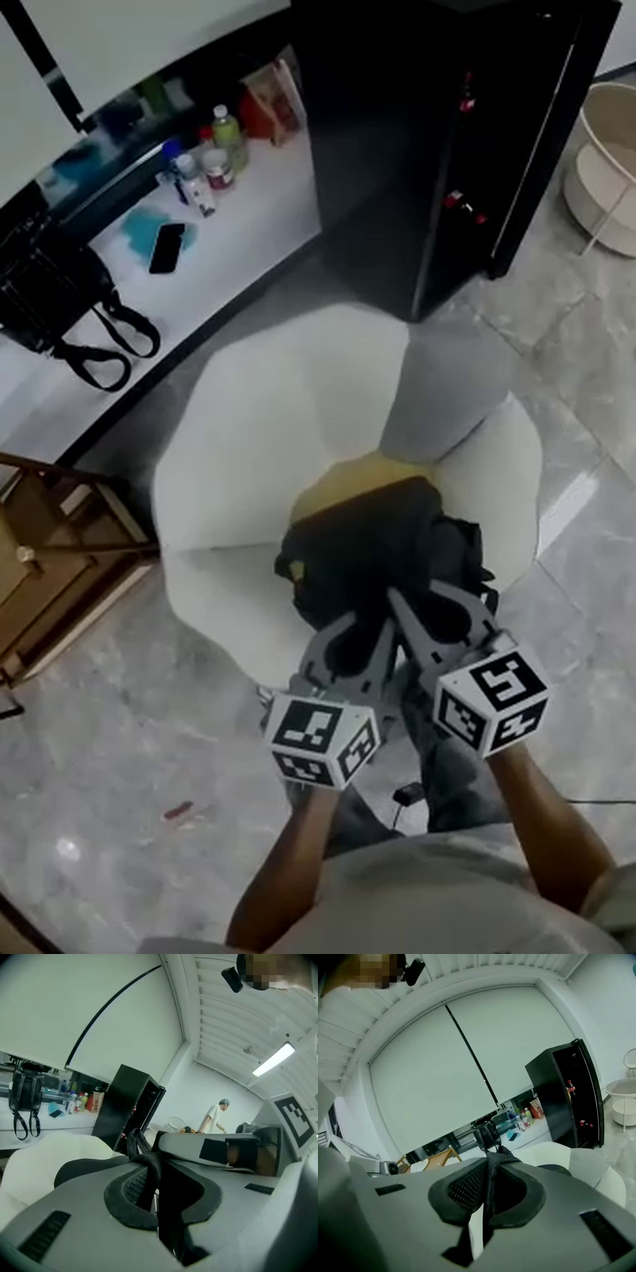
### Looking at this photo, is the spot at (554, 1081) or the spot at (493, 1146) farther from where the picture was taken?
the spot at (493, 1146)

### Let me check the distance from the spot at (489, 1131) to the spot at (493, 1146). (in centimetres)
18.5cm

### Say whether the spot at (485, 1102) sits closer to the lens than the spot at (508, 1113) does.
yes

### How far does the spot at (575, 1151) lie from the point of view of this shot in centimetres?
35.8cm

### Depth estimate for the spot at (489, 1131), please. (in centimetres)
99.8cm

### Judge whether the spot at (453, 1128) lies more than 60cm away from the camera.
yes

